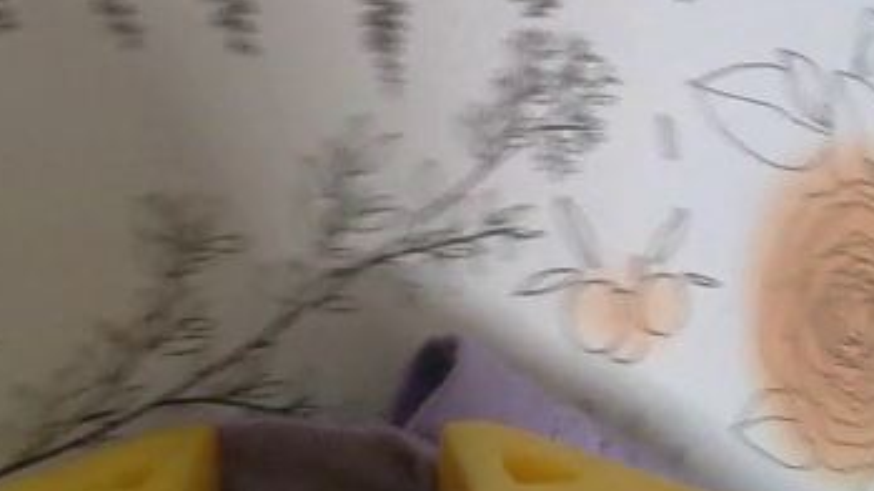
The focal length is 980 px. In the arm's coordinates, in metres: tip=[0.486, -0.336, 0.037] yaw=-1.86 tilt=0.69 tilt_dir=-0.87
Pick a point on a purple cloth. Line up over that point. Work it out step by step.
Purple cloth: at (504, 389)
Going straight down, the gripper lands at: (296, 448)
Offset right in the image ~ 0.026 m
Offset up in the image ~ 0.004 m
Image right, in the arm's axes = (cos(yaw), sin(yaw)) = (cos(-1.86), sin(-1.86)) = (-0.285, -0.958)
Image up, in the arm's axes = (-sin(yaw), cos(yaw)) = (0.958, -0.285)
Move = offset right * image right + offset up * image up = 0.026 * (-0.285, -0.958) + 0.004 * (0.958, -0.285) = (-0.004, -0.026) m
Goal = tip + move = (0.486, -0.336) + (-0.004, -0.026) = (0.482, -0.362) m
Distance to move = sqrt((-0.004)**2 + (-0.026)**2) = 0.026 m
Already lined up (within 0.02 m)? 0.026 >= 0.02, so no
